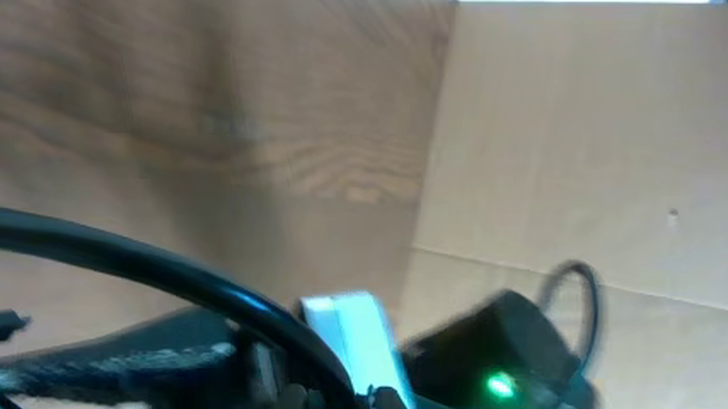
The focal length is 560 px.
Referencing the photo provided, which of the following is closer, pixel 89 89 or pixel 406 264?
pixel 89 89

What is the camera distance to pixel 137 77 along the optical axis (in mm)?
366

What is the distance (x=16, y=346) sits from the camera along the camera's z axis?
1.042 feet

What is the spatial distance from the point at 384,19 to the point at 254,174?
0.973 ft

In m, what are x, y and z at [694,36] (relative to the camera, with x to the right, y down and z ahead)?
(0.451, -0.229, 0.775)

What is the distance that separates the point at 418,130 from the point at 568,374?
0.650 metres

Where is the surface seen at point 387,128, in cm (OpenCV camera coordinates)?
(3.1, -10.1, 75.1)

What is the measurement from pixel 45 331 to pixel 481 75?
73.2cm

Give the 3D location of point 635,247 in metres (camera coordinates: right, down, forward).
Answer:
(0.382, 0.062, 0.792)

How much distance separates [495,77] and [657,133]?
9.67 inches

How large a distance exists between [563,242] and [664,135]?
20.0 centimetres

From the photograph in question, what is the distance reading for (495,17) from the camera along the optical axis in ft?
2.910

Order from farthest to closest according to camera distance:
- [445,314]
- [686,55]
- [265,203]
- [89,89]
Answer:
[445,314]
[686,55]
[265,203]
[89,89]

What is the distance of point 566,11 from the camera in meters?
0.844

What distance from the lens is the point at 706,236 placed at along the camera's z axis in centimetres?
75.8

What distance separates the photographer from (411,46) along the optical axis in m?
0.777

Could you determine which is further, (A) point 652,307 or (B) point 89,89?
(A) point 652,307

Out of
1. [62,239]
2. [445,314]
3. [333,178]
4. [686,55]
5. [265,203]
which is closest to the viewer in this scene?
[62,239]

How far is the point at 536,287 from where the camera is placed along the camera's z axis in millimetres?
842

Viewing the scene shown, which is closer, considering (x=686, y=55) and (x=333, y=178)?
(x=333, y=178)

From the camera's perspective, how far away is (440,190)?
0.907 m

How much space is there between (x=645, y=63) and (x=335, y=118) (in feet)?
1.564

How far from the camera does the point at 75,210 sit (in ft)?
1.113
